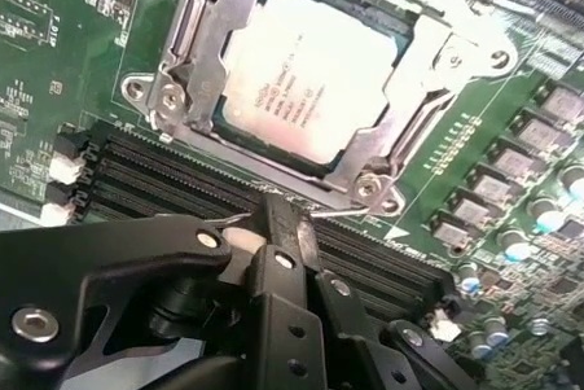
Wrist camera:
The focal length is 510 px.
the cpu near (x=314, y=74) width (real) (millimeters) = 48
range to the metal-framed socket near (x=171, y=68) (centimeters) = 15.6
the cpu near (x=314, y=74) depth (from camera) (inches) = 5.8
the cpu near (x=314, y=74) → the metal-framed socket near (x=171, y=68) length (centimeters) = 4.3
